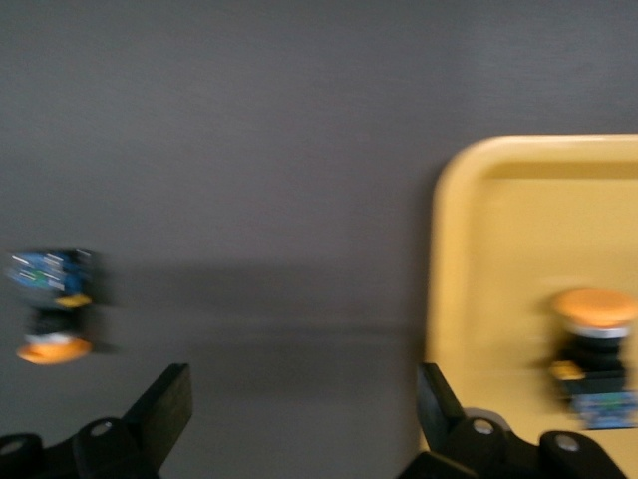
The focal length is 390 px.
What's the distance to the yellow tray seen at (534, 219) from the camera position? 24 cm.
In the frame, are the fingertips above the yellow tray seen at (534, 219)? No.
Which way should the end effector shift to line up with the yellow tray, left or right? Right.
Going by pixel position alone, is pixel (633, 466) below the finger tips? Yes.
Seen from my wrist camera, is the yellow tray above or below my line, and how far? 6 cm up.
